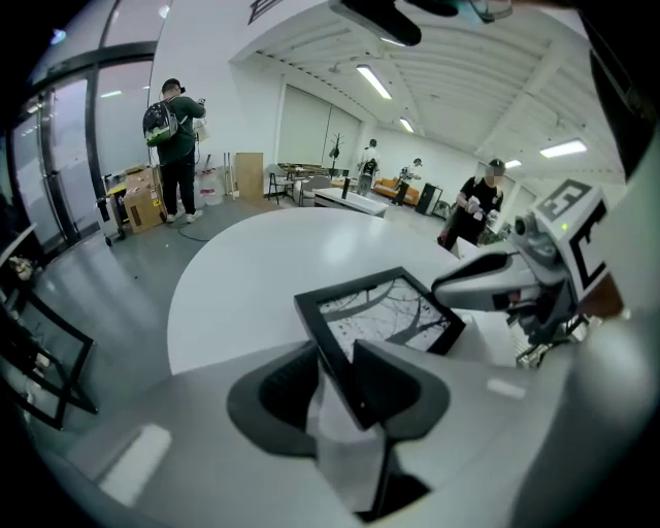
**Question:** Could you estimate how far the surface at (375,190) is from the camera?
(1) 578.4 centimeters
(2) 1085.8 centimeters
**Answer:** 1

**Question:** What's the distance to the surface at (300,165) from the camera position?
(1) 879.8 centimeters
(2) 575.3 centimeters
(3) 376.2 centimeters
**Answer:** 3

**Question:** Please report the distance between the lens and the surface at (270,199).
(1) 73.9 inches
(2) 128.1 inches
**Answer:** 2

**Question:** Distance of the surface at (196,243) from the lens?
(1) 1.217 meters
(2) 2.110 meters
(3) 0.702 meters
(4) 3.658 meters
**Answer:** 1

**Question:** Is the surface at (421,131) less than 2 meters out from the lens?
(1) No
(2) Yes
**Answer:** 1

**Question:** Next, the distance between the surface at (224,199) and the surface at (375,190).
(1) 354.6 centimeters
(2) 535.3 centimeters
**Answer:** 2

